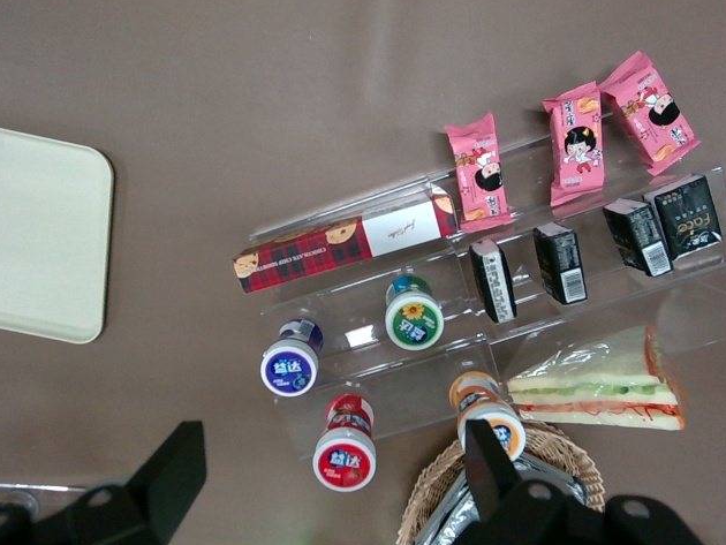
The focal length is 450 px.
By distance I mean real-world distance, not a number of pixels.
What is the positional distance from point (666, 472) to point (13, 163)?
38.95 inches

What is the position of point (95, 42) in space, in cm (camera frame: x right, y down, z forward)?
(-32.0, -27.5, 52.7)

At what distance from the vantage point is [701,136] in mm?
528

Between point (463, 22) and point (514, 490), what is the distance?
21.20 inches

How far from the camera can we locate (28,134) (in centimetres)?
55.4

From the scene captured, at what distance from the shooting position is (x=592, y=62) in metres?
0.513

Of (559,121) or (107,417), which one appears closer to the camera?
(559,121)

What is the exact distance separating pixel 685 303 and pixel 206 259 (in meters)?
0.635

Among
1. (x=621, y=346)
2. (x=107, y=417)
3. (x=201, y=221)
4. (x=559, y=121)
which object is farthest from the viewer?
(x=107, y=417)

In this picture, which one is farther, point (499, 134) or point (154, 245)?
point (154, 245)

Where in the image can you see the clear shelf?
[477, 328]

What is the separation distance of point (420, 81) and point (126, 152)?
37.5cm

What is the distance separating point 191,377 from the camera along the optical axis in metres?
0.625

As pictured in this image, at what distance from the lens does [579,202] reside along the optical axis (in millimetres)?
508

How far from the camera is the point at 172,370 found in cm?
62.4

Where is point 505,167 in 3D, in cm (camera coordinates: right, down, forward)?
(17.5, -13.0, 54.5)

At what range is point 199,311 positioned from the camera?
1.975ft

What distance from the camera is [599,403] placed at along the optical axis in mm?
379
